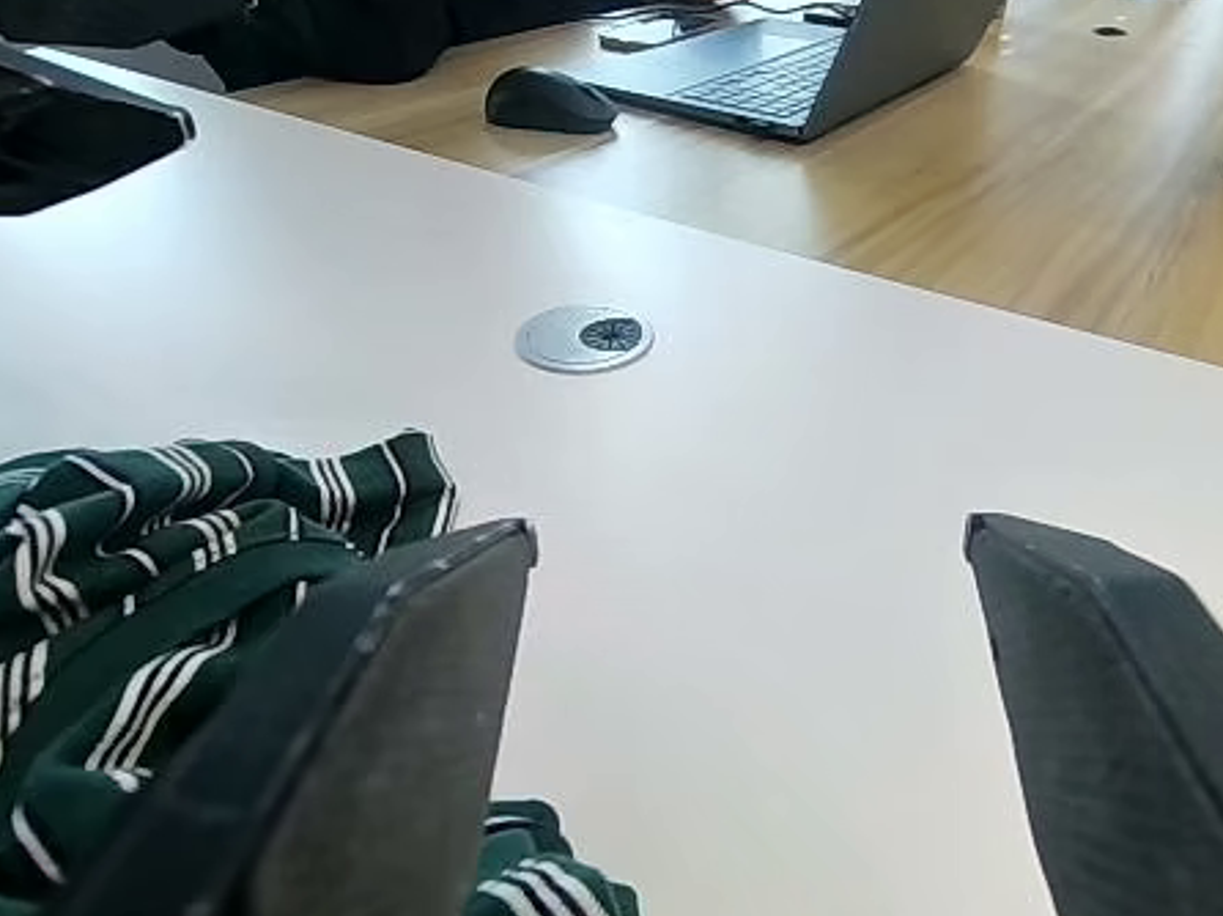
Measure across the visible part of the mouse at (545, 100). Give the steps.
Actual size ~ 9.9 cm
Edges: (486, 95), (617, 108)
Size in pixels = sqrt((617 - 486)**2 + (108 - 95)**2) = 132 px
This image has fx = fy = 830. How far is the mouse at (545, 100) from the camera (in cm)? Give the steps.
Distance = focal length * actual size / size in pixels = 830 * 9.9 / 132 = 62.2 cm
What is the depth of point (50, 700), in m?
0.19
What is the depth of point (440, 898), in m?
0.08
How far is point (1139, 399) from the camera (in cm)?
35.1
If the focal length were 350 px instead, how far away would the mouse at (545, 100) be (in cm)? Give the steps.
Distance = focal length * actual size / size in pixels = 350 * 9.9 / 132 = 26.2 cm
